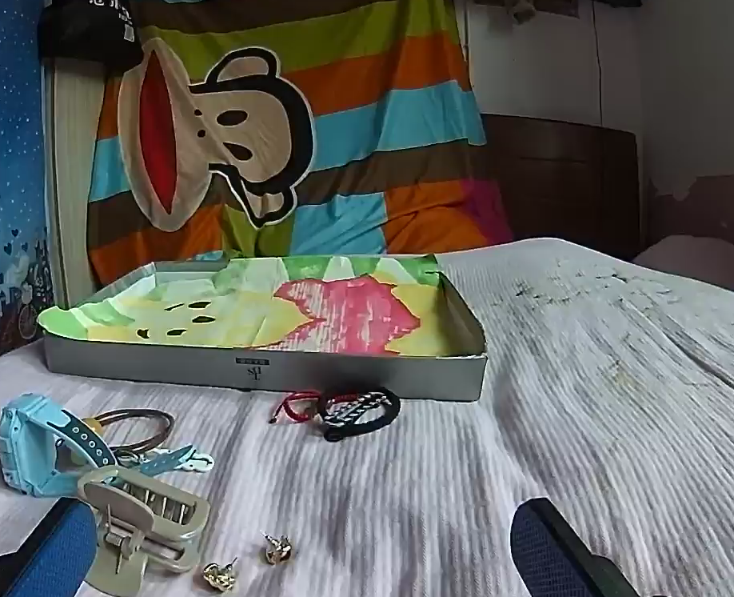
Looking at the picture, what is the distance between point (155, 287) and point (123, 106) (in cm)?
119.9

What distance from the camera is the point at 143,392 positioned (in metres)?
0.32

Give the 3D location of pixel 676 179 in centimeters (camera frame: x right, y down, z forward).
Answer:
(108.7, -44.2, 143.5)

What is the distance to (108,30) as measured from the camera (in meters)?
1.13

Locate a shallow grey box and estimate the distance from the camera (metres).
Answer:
(262, 375), 0.329 metres

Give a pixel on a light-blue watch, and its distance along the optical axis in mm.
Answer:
[34,447], 207 mm

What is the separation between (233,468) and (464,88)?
165.2 cm

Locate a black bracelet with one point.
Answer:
(364,413)

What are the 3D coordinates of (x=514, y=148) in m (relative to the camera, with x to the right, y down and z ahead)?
(0.544, -0.551, 1.683)

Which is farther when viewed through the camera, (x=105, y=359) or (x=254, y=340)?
(x=254, y=340)

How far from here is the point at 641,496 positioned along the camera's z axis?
8.02 inches

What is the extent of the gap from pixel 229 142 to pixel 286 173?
21.7 cm

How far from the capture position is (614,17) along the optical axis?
157.4 cm

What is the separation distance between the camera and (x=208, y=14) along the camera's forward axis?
1541 millimetres

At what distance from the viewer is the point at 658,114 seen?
150.0cm

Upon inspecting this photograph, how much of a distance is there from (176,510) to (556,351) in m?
0.31

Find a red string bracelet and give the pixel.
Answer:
[290, 405]

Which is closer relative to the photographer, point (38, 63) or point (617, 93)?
point (38, 63)

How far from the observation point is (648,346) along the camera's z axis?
36.7 cm

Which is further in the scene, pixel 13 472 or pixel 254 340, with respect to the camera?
pixel 254 340

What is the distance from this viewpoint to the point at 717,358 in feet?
1.04
